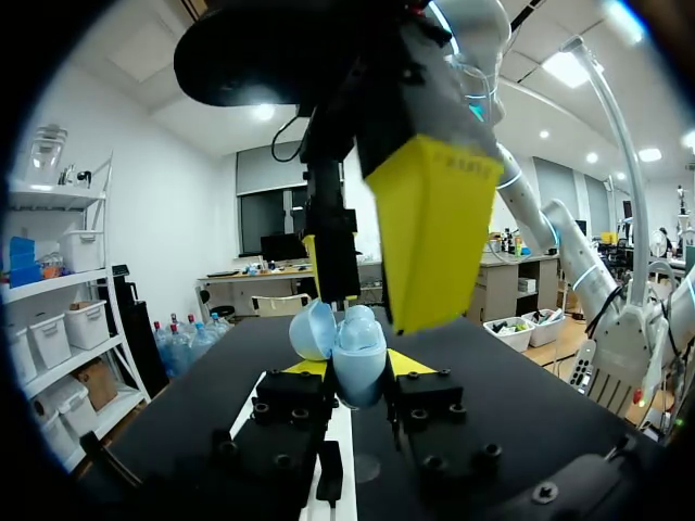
Prompt: Which one's nearer, the spot at pixel (254, 269) or the spot at pixel (260, 217)?
Response: the spot at pixel (254, 269)

Prompt: What depth would a depth sensor at the camera report for the case @ (359, 355)? No need to be exact. Don't use digits.
Response: eight centimetres

Prompt: For this image, is the spot at pixel (218, 304) less than 100 centimetres away from the camera? (Y/N)
Response: N

Prompt: Find the real distance, not the image one, between the case @ (359, 355) and the spot at pixel (202, 227). No need to be exact. Don't use digits.
Response: three hundred nine centimetres

Prompt: The spot at pixel (343, 174) is how far from the camera? No need to be exact. Don't use digits.
Response: two hundred ninety centimetres

